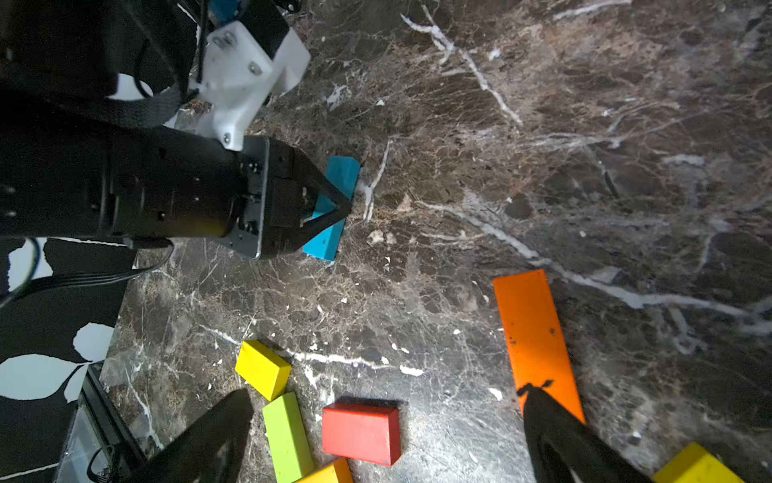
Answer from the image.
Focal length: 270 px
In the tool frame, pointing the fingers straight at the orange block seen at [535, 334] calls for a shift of 9 centimeters to the right and 2 centimeters down.
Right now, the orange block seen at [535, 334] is 10 centimeters from the gripper tips.
